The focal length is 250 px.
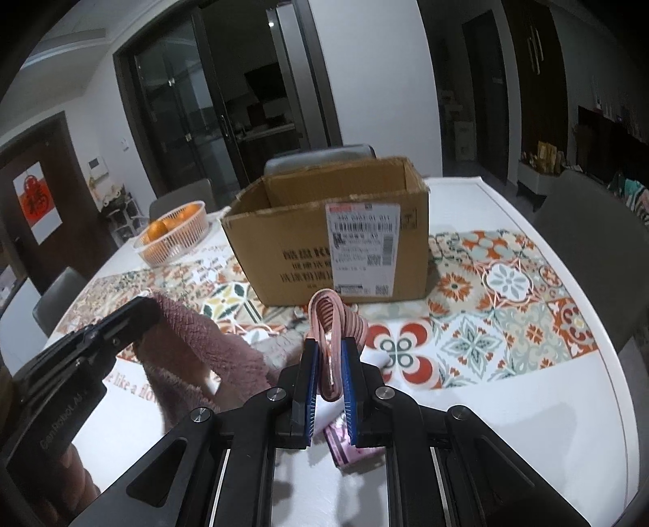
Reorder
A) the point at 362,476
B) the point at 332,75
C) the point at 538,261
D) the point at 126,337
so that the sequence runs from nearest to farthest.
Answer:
the point at 126,337 → the point at 362,476 → the point at 538,261 → the point at 332,75

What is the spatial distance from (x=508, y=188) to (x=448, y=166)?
0.927 metres

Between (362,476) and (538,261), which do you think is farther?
(538,261)

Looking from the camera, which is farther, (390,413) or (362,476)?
(362,476)

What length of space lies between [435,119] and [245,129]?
123.86 inches

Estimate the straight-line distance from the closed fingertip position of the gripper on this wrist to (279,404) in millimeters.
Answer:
60

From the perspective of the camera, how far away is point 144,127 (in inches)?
52.12

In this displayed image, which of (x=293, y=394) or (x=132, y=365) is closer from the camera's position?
(x=293, y=394)

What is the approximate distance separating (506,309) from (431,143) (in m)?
1.318

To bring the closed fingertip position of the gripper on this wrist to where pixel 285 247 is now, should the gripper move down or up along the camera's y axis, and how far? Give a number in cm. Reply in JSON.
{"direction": "up", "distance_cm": 7.2}

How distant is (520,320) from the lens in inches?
9.66

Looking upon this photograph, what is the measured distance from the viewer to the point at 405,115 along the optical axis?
3.720ft

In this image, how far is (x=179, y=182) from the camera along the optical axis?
1688mm

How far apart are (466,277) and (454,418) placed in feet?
1.017

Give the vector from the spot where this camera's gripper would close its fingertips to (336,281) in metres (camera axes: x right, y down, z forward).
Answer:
(0.009, -0.034, 0.176)

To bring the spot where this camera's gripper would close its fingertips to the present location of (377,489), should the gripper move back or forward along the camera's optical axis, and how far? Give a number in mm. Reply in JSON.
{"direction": "forward", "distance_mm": 28}

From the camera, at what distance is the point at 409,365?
24.7 cm

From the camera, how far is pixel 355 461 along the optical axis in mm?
163

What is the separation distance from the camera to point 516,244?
0.350m

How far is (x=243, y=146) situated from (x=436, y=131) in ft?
9.409

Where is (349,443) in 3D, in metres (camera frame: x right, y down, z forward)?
(0.017, 0.136, 0.174)

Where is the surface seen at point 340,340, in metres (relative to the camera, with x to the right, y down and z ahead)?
(0.006, 0.029, 0.116)

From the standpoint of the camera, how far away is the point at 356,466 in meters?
0.178

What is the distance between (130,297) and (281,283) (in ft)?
1.560

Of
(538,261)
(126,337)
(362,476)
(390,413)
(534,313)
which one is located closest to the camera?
(390,413)

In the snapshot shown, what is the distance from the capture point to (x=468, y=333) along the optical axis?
0.841 ft

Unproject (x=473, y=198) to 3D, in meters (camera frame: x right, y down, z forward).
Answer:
(0.347, -0.194, 0.501)
